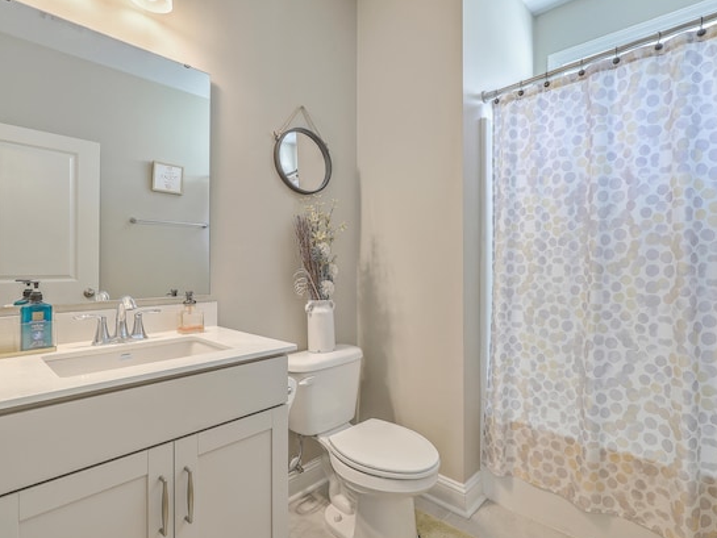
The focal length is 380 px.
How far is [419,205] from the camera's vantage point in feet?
6.22

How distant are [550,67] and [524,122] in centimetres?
87

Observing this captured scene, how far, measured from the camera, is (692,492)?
125 centimetres

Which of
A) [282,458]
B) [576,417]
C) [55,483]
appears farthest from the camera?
[576,417]

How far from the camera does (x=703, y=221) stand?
4.12 feet

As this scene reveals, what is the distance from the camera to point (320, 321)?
1800 mm

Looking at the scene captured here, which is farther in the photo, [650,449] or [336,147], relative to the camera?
[336,147]

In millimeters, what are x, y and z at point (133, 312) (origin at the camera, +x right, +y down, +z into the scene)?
(-810, 157, 1403)

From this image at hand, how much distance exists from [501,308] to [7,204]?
1.85m

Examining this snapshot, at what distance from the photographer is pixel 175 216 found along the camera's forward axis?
4.94 ft

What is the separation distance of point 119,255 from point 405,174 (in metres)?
1.31

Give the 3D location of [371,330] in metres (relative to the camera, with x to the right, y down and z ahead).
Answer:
(0.08, 0.35, 2.12)

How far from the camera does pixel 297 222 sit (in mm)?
1860

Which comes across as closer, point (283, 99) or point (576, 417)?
point (576, 417)

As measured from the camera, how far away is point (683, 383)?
1267mm

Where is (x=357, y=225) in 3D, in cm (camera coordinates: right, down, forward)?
(0, -25, 217)

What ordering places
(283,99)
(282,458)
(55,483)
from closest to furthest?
1. (55,483)
2. (282,458)
3. (283,99)

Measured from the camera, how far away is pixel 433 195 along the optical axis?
6.02 ft

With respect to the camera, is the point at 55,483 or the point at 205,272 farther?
the point at 205,272

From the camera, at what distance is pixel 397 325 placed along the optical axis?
1994 mm

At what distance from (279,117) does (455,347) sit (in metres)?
1.37

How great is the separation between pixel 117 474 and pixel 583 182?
184 cm

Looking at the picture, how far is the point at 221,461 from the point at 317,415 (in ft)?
1.98
